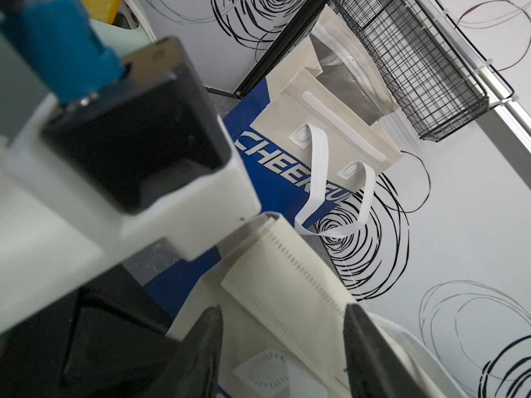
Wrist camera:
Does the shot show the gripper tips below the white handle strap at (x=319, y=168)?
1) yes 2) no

1)

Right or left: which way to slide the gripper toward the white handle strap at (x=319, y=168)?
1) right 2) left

1)

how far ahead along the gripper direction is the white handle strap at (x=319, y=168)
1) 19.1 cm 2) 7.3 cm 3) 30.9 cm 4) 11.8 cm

1)

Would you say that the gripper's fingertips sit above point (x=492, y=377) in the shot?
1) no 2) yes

2)

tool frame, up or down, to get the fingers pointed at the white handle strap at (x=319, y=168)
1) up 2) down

2)

